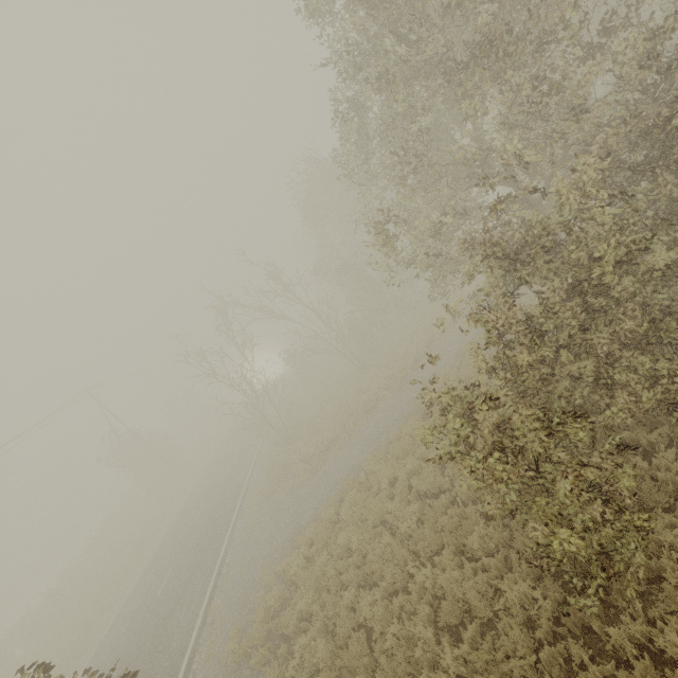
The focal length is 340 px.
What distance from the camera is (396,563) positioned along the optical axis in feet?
26.9

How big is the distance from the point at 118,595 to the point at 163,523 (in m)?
5.75

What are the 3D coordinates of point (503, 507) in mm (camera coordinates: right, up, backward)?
(2327, -2387, -4789)

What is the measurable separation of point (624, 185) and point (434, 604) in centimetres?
992

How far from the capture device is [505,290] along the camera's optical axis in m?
7.84

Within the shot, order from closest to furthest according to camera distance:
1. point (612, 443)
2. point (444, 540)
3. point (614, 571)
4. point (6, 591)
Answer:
point (612, 443), point (614, 571), point (444, 540), point (6, 591)

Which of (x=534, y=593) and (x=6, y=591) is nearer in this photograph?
(x=534, y=593)

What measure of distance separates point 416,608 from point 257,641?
465 centimetres

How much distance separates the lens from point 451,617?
6.44 metres

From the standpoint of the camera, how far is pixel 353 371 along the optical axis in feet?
80.6

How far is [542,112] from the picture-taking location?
838 cm

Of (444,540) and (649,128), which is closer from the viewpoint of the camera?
(649,128)

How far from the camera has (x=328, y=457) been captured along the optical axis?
16391mm

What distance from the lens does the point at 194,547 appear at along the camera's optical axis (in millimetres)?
16812

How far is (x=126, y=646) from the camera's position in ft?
43.3

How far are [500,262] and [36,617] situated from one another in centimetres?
3373

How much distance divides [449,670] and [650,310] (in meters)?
7.48

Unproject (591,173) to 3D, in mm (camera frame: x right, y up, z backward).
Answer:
(4277, 2806, -5738)

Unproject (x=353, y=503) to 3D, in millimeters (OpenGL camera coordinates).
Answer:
(484, -5577, -11477)

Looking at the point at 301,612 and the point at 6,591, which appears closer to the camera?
the point at 301,612

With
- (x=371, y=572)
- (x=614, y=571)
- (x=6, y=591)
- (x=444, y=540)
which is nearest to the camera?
(x=614, y=571)
